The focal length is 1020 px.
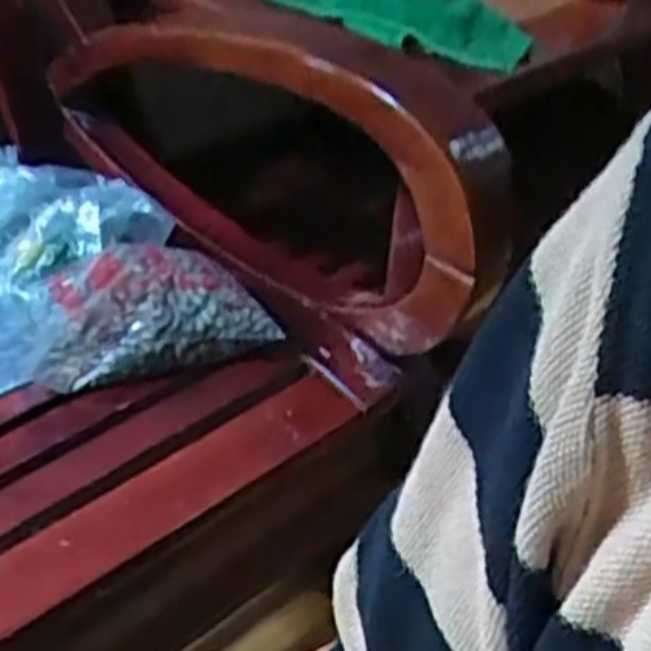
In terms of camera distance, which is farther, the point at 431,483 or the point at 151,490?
the point at 151,490

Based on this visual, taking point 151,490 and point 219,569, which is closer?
point 151,490

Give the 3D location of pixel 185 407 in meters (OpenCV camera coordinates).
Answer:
(-0.106, 0.063, 0.774)

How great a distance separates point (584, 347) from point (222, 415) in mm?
551

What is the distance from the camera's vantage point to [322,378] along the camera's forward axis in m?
0.817

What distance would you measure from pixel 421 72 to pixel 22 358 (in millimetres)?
385

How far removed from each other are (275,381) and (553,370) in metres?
0.560

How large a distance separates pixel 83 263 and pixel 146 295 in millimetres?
94

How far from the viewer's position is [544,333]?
0.265 metres

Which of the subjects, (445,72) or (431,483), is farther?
(445,72)

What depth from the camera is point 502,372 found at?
284mm

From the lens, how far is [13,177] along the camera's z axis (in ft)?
3.071

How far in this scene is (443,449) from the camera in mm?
316

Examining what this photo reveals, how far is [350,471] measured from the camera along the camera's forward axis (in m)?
0.848

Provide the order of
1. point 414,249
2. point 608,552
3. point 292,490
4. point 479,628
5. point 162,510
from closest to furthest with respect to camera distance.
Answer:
point 608,552
point 479,628
point 162,510
point 292,490
point 414,249

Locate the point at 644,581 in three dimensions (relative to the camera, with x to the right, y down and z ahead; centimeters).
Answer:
(7.4, 6.0, 23.4)

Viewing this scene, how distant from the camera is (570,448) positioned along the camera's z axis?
0.788 ft

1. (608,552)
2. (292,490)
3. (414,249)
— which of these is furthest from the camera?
(414,249)

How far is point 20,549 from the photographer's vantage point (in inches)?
26.29

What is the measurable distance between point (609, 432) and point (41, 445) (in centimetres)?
59.3

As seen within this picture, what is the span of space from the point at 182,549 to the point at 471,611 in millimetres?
445

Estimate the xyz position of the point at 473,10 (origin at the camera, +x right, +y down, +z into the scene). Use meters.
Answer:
(0.130, -0.276, 0.911)

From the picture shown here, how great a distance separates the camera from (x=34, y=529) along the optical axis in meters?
0.685
